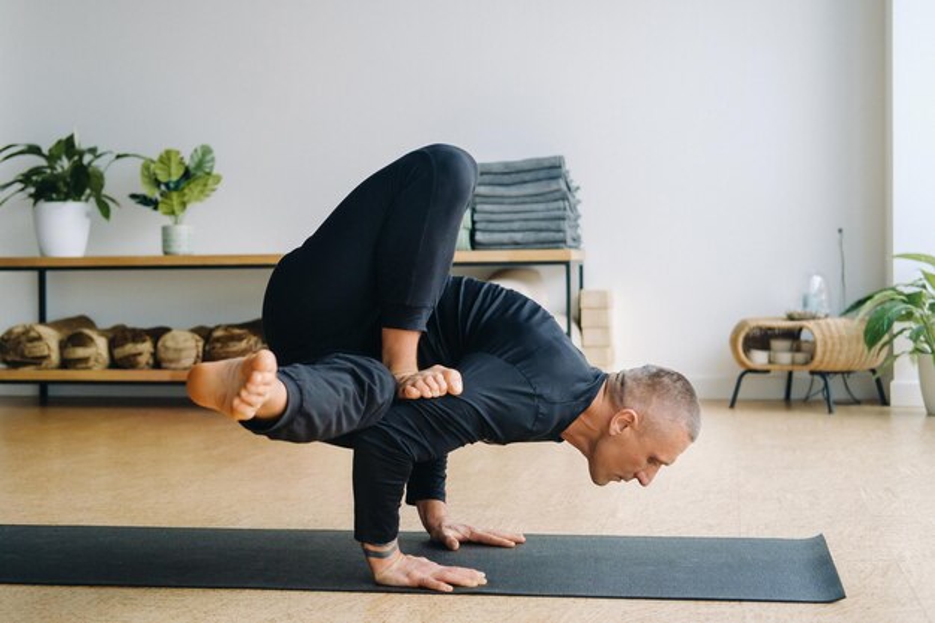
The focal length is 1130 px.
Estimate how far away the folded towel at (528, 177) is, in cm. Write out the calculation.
Endpoints: (479, 180), (566, 174)
True size ≈ 34.2 cm
Size in the image = √((566 - 479)² + (180 - 174)²) = 87 px
Distance = focal length · true size / size in the image = 1130 · 34.2 / 87 = 444.2 cm
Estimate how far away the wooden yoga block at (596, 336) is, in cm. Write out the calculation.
Endpoints: (581, 338), (611, 337)
True size ≈ 12.2 cm
Size in the image = √((611 - 581)² + (338 - 337)²) = 30 px
Distance = focal length · true size / size in the image = 1130 · 12.2 / 30 = 459.5 cm
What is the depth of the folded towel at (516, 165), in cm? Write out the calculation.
Endpoints: (479, 169), (565, 160)
True size ≈ 33.8 cm
Size in the image = √((565 - 479)² + (169 - 160)²) = 86 px
Distance = focal length · true size / size in the image = 1130 · 33.8 / 86 = 444.1 cm
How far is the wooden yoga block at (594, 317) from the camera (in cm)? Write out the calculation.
Endpoints: (581, 318), (611, 318)
True size ≈ 12.4 cm
Size in the image = 611 - 581 = 30 px
Distance = focal length · true size / size in the image = 1130 · 12.4 / 30 = 467.1 cm
